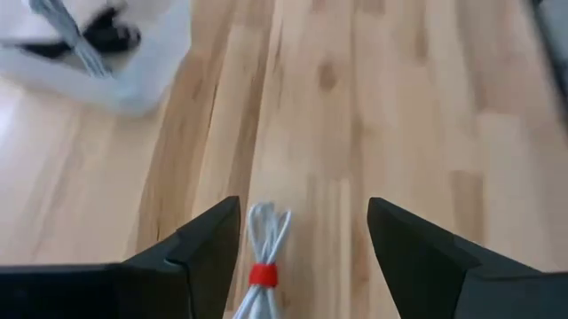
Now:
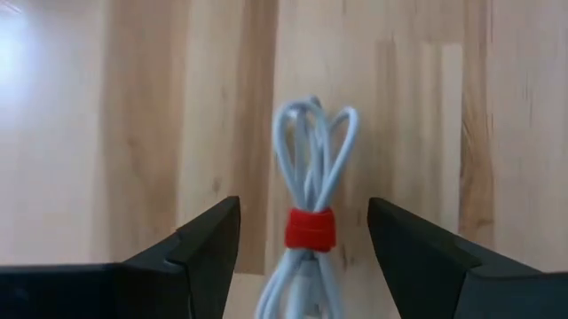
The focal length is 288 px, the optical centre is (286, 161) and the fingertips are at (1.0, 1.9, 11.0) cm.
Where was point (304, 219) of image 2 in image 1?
[260, 269]
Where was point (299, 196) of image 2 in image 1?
[259, 256]
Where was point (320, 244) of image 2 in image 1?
[269, 282]
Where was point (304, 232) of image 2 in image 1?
[260, 275]
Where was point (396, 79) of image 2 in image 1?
[315, 195]
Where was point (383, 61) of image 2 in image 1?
[309, 185]
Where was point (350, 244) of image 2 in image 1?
[287, 292]
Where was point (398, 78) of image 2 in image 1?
[316, 195]
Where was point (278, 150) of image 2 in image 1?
[249, 229]
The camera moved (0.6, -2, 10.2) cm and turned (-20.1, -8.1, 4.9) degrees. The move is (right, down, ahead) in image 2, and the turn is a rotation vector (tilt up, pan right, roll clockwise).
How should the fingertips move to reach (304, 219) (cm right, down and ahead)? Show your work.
Same point in image 1: (260, 269)
Lens distortion: small
Corrected for the turn = (260, 269) rotated by (20.1, 8.1, -4.9) degrees = (306, 163)
Disparity in y = 163 − 219 = -56 px
Pixels from centre = 163 − 161 = 2 px
Depth = (focal length × move down − pixels from centre × move ahead) ÷ disparity = (288 × (-2) − 2 × 10.2) ÷ (-56) = (-576 − 20.4) ÷ (-56) = -596.4 ÷ (-56) = 10.7 cm
Right of the camera = (x − centre x) × depth ÷ focal length = (304 − 286) × 10.7 ÷ 288 = 0.7 cm
Down from the camera = (y − centre y) × depth ÷ focal length = (219 − 161) × 10.7 ÷ 288 = 2.2 cm
Offset = (right, down, depth) − fingertips = (0.7, 2.2, 10.7) − (1.0, 1.9, 11.0) = (-0.3, 0.3, -0.3) cm
If I closed now, would that point be between the fingertips? yes
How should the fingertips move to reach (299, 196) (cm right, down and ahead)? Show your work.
Same point in image 1: (259, 256)
Lens distortion: small
Corrected for the turn = (259, 256) rotated by (20.1, 8.1, -4.9) degrees = (304, 152)
Disparity in y = 152 − 196 = -44 px
Pixels from centre = 152 − 161 = -9 px
Depth = (focal length × move down − pixels from centre × move ahead) ÷ disparity = (288 × (-2) − (-9) × 10.2) ÷ (-44) = (-576 − (-91.8)) ÷ (-44) = -484.2 ÷ (-44) = 11.0 cm
Right of the camera = (x − centre x) × depth ÷ focal length = (299 − 286) × 11.0 ÷ 288 = 0.5 cm
Down from the camera = (y − centre y) × depth ÷ focal length = (196 − 161) × 11.0 ÷ 288 = 1.3 cm
Offset = (right, down, depth) − fingertips = (0.5, 1.3, 11.0) − (1.0, 1.9, 11.0) = (-0.5, -0.6, 0.0) cm
If I closed now, would that point be between the fingertips? yes
